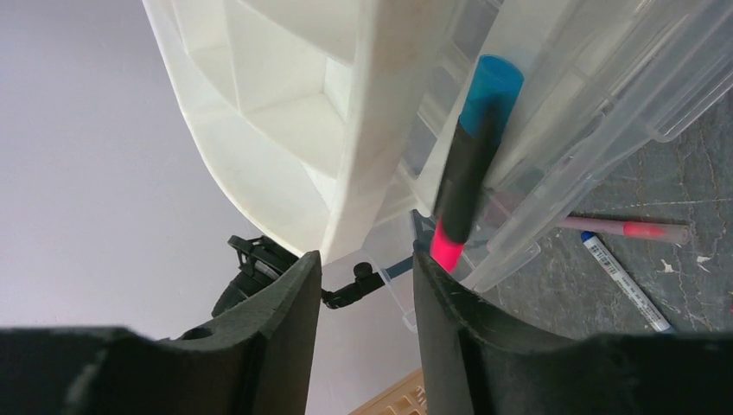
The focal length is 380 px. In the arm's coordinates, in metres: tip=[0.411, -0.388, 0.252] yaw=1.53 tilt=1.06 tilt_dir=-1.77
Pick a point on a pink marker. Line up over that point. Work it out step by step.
Pink marker: at (663, 233)
Where the gripper would land: (685, 113)
Error right in the picture ≈ 0.031 m (measured parallel to the ground, though from here the point appears left of the landing spot)
Error up in the picture ≈ -0.076 m
Picture right, in the arm's axes = (cos(yaw), sin(yaw)) = (cos(1.53), sin(1.53)) = (0.041, 0.999)
Picture up, in the arm's axes = (-sin(yaw), cos(yaw)) = (-0.999, 0.041)
Move = error right * picture right + error up * picture up = 0.031 * (0.041, 0.999) + (-0.076) * (-0.999, 0.041) = (0.077, 0.028) m
New position = tip + move = (0.411, -0.388) + (0.077, 0.028) = (0.488, -0.360) m
Distance to move = sqrt(0.077^2 + 0.028^2) = 0.082 m
Lined up already (within 0.02 m)? 0.082 >= 0.02, so no
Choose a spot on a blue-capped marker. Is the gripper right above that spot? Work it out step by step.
Blue-capped marker: at (658, 322)
Where the gripper would land: (685, 113)
Error right in the picture ≈ 0.065 m (measured parallel to the ground, though from here the point appears left of the landing spot)
Error up in the picture ≈ -0.148 m
Picture right, in the arm's axes = (cos(yaw), sin(yaw)) = (cos(1.53), sin(1.53)) = (0.041, 0.999)
Picture up, in the arm's axes = (-sin(yaw), cos(yaw)) = (-0.999, 0.041)
Move = error right * picture right + error up * picture up = 0.065 * (0.041, 0.999) + (-0.148) * (-0.999, 0.041) = (0.151, 0.059) m
New position = tip + move = (0.411, -0.388) + (0.151, 0.059) = (0.562, -0.329) m
Distance to move = sqrt(0.151^2 + 0.059^2) = 0.162 m
Lined up (within 0.02 m)? 0.162 >= 0.02, so no
